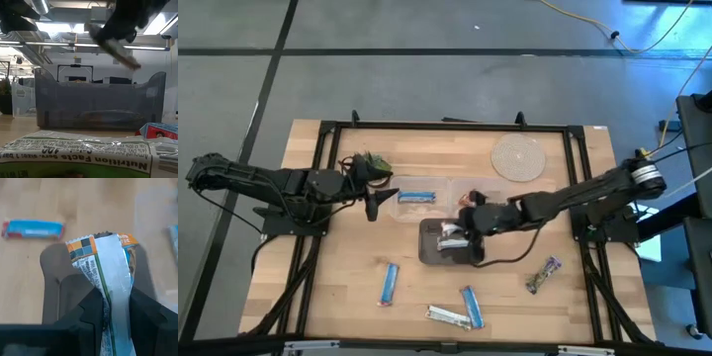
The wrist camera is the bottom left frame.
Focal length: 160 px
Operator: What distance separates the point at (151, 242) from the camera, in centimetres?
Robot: 30.5 centimetres
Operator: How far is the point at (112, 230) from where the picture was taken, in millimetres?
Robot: 326 millimetres
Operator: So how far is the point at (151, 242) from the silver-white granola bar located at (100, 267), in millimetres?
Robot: 253 millimetres
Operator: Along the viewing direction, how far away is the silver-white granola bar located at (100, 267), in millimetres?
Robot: 87 millimetres
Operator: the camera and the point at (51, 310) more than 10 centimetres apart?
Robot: Yes
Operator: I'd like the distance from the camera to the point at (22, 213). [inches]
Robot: 14.4 inches
